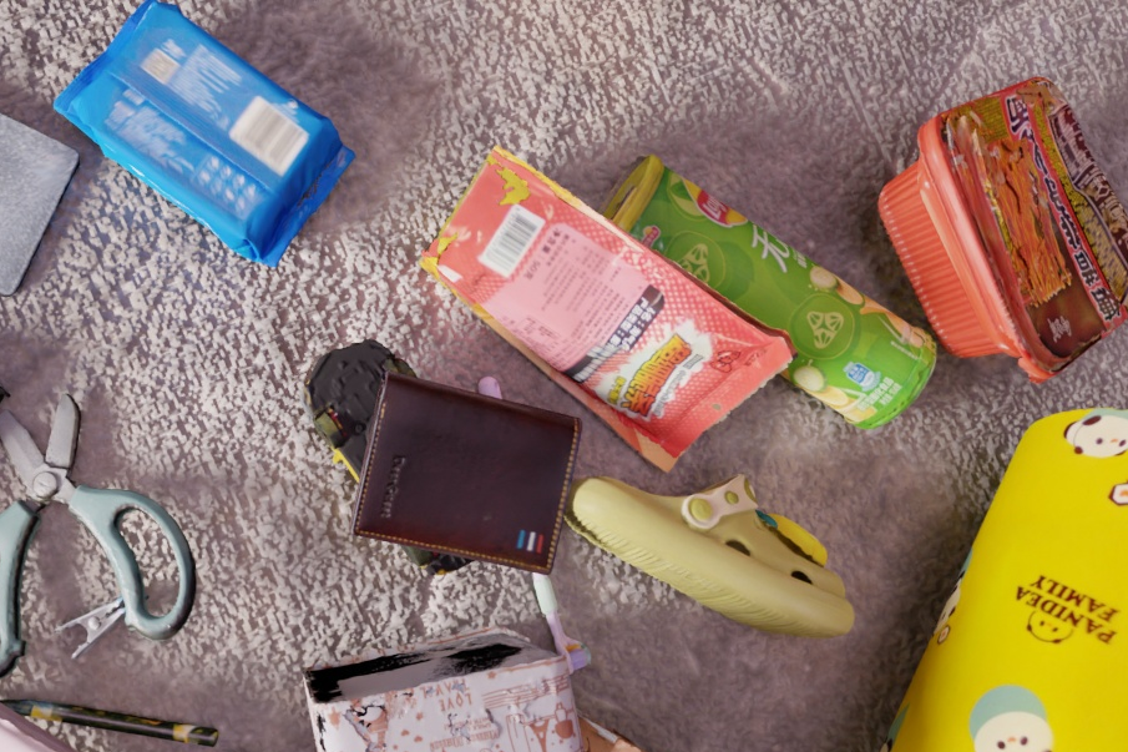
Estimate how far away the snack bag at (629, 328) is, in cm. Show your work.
Edges: (451, 213), (739, 406)
True span across the line of sight ≈ 20.4 cm
Span in the image = √((739 - 451)² + (406 - 213)²) = 347 px
Focal length ≈ 1140 px
Depth = focal length · true span / span in the image = 1140 · 20.4 / 347 = 67.0 cm
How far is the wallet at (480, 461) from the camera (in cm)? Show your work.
Edges: (364, 453), (568, 497)
True span across the line of sight ≈ 12.1 cm
Span in the image = √((568 - 364)² + (497 - 453)²) = 209 px
Depth = focal length · true span / span in the image = 1140 · 12.1 / 209 = 66.0 cm
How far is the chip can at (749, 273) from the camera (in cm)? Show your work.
Edges: (612, 196), (918, 397)
True span across the line of sight ≈ 22.5 cm
Span in the image = √((918 - 612)² + (397 - 196)²) = 366 px
Depth = focal length · true span / span in the image = 1140 · 22.5 / 366 = 70.1 cm
